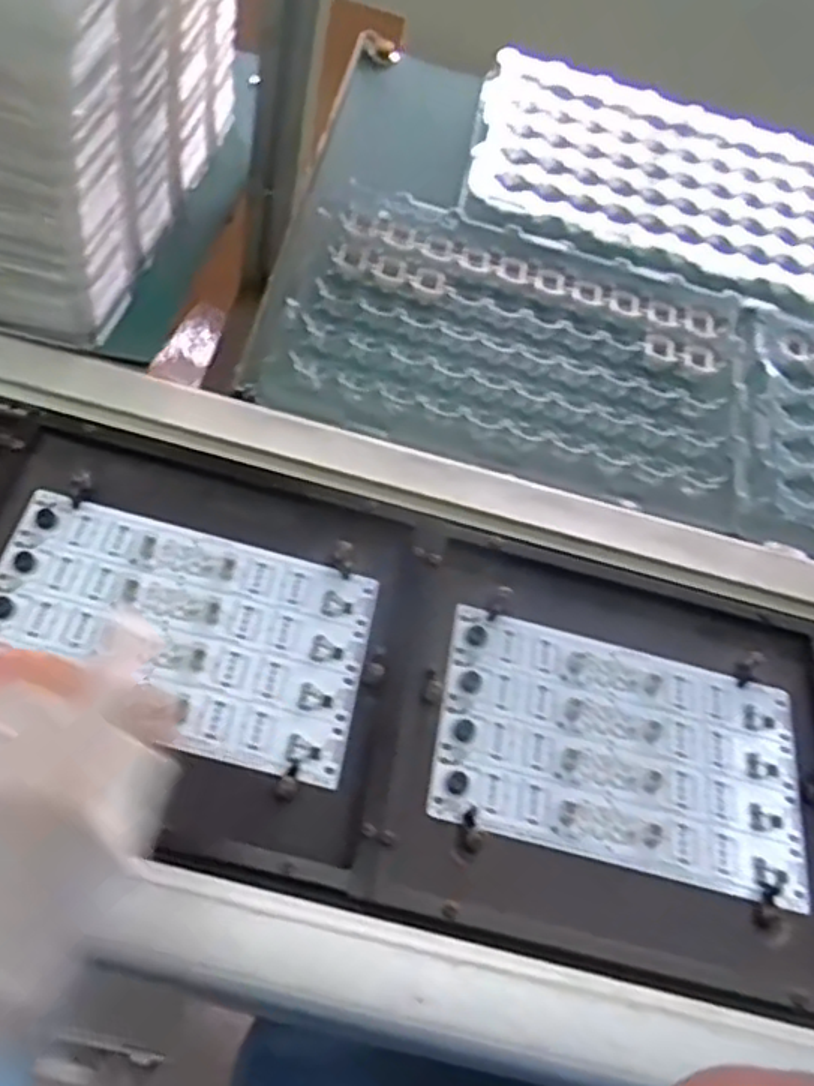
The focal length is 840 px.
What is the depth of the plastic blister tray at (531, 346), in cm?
61.7
